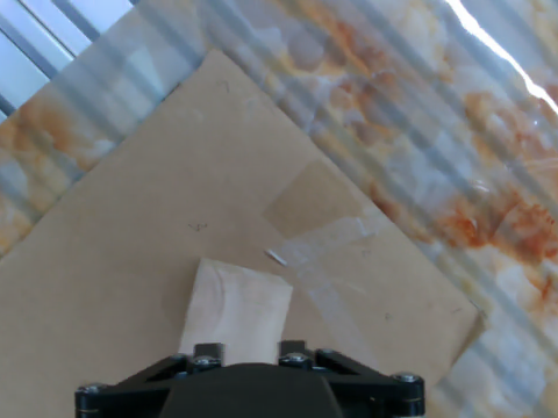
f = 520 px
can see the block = Yes.
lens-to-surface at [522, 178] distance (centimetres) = 42.3
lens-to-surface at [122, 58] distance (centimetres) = 37.7
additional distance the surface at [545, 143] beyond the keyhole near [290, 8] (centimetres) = No keyhole in view.
